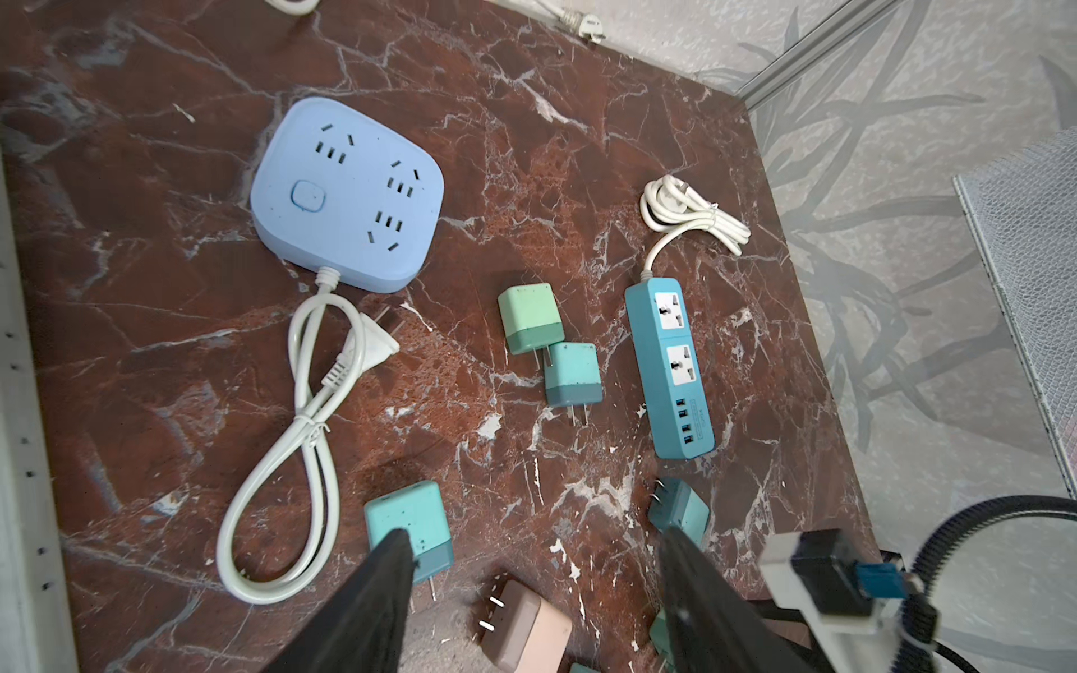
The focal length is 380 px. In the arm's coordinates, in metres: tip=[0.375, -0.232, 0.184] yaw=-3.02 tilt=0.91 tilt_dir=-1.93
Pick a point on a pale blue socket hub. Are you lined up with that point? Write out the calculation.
Pale blue socket hub: pixel (344, 192)
Where the gripper would land if it went straight down: (399, 505)
Gap right in the image ~ -0.052 m
Gap up in the image ~ 0.167 m
Image right, in the arm's axes = (cos(yaw), sin(yaw)) = (cos(-3.02), sin(-3.02)) = (-0.993, -0.121)
Image up, in the arm's axes = (-sin(yaw), cos(yaw)) = (0.121, -0.993)
Move = gap right * image right + gap up * image up = -0.052 * (-0.993, -0.121) + 0.167 * (0.121, -0.993) = (0.072, -0.160) m
New position = tip + move = (0.375, -0.232) + (0.072, -0.160) = (0.447, -0.392) m
Length of the move = sqrt(0.072**2 + (-0.160)**2) = 0.175 m
Lined up (within 0.02 m)? 0.175 >= 0.02, so no
